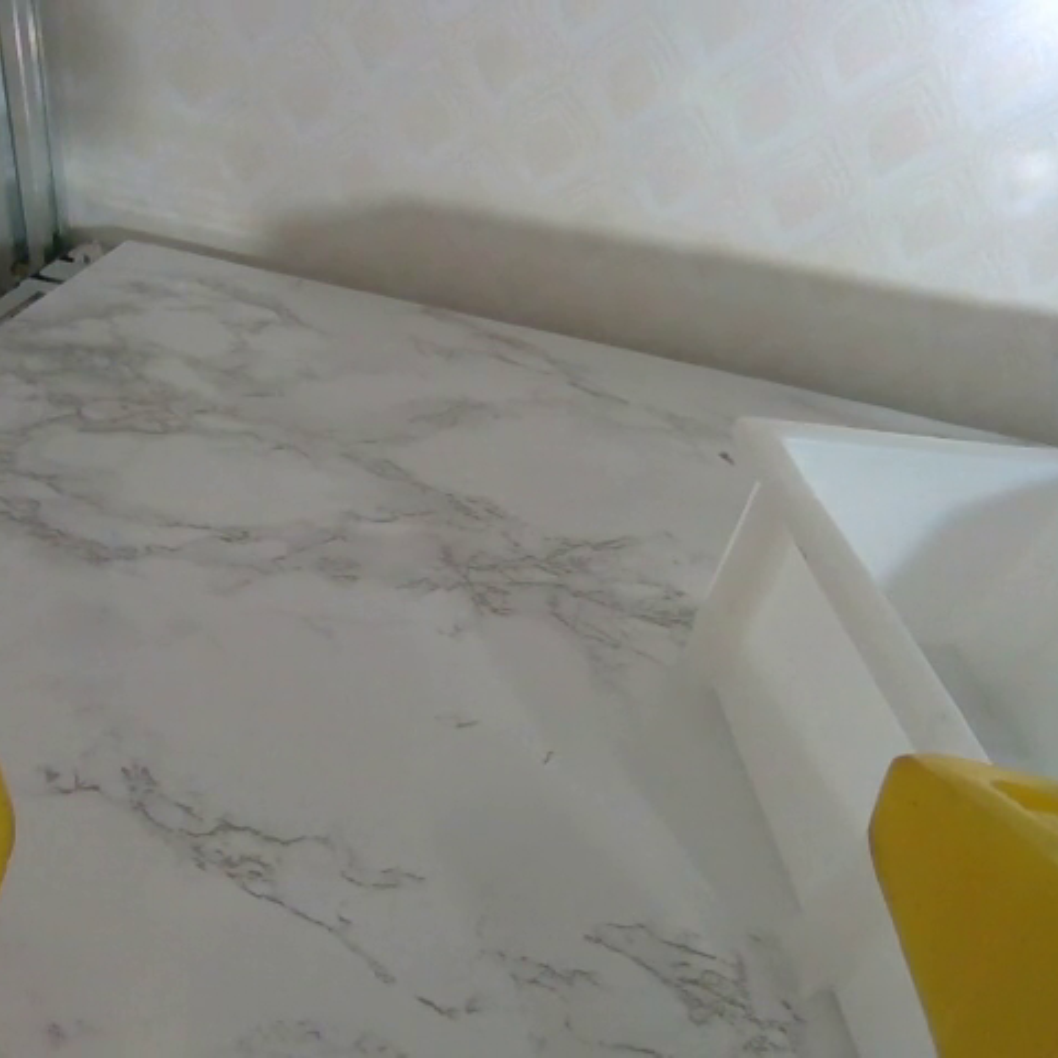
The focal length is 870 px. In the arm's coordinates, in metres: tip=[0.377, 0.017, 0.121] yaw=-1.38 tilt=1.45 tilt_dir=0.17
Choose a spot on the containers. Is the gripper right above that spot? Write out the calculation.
Containers: pixel (810, 662)
Going straight down, the gripper lands: below the image
Gap right in the image ≈ 0.103 m
Gap up in the image ≈ 0.097 m
Image right, in the arm's axes = (cos(yaw), sin(yaw)) = (cos(-1.38), sin(-1.38)) = (0.190, -0.982)
Image up, in the arm's axes = (-sin(yaw), cos(yaw)) = (0.982, 0.190)
Move = gap right × image right + gap up × image up = 0.103 × (0.190, -0.982) + 0.097 × (0.982, 0.190) = (0.115, -0.083) m
Goal = tip + move = (0.377, 0.017) + (0.115, -0.083) = (0.492, -0.066) m
Distance to move = √(0.115² + (-0.083)²) = 0.142 m
Lined up (within 0.02 m)? 0.142 ≥ 0.02, so no
